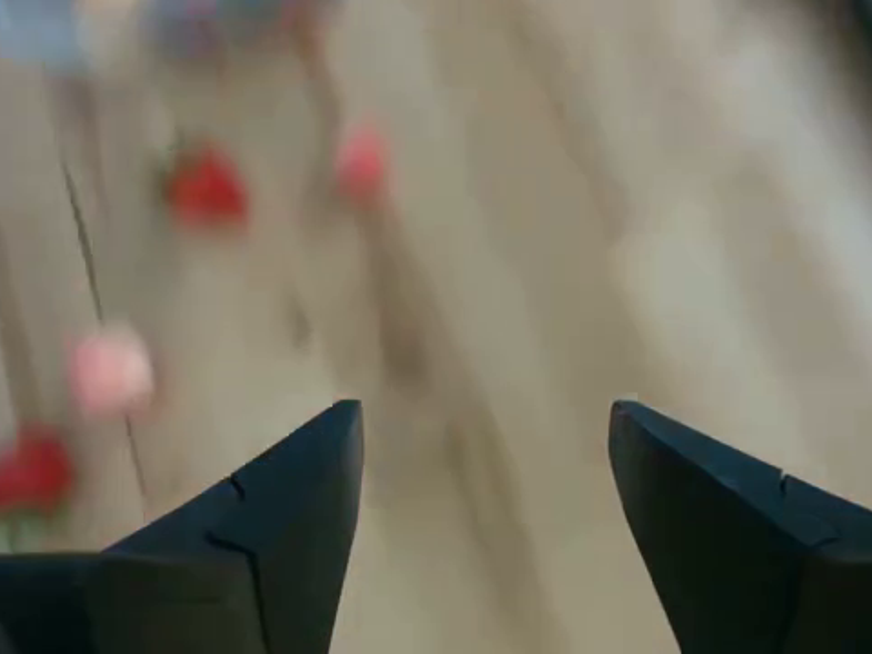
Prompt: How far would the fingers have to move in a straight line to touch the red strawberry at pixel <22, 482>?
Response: 23.9 centimetres

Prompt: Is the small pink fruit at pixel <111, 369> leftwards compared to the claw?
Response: Yes

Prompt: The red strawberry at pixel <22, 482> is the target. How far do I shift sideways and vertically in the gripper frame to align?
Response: Left 18.9 centimetres, then down 9.2 centimetres

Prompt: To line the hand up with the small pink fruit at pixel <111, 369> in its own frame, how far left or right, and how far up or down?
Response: Left 15.6 centimetres, then down 5.1 centimetres

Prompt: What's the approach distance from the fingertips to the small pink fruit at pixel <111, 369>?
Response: 13.8 centimetres

